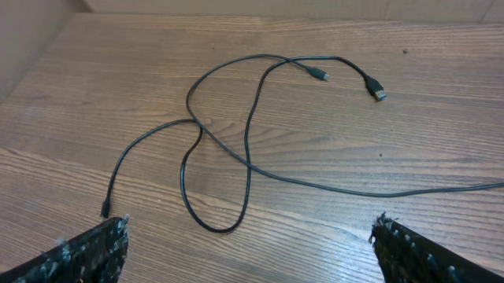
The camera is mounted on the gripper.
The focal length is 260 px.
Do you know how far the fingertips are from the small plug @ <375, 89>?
About 0.363 metres.

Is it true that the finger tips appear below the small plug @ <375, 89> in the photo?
Yes.

